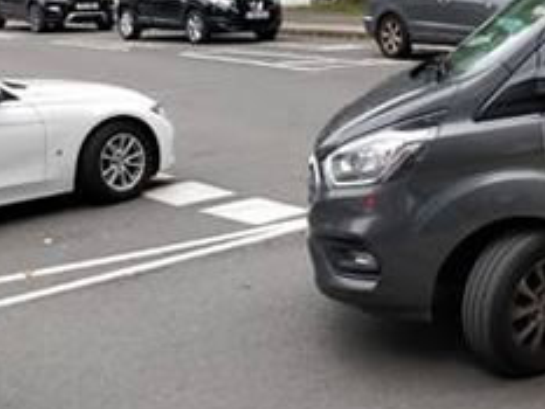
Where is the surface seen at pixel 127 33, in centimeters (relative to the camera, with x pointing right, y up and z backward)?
(-331, 393, -2758)

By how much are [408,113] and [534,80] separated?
22.4 inches

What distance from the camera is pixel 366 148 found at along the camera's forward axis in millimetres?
5163

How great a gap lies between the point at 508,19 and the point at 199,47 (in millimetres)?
18782

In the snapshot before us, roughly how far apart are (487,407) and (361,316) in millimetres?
1350

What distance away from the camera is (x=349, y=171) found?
17.1ft

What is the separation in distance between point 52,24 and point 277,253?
25.1 metres

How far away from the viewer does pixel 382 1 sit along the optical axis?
64.0 feet

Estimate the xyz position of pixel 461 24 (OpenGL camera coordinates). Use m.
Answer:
(2.91, 2.77, -18.03)

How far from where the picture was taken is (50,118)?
29.4 ft

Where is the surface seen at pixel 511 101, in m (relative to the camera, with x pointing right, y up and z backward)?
(1.01, 0.43, -4.97)

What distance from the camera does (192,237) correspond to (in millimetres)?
8111

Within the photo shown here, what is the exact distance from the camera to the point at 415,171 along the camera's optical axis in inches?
196

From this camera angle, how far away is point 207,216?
871 cm

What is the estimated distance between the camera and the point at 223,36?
25525 mm

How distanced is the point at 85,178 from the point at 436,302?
4.67 m

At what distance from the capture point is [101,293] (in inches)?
273

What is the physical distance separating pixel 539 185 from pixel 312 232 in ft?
3.71
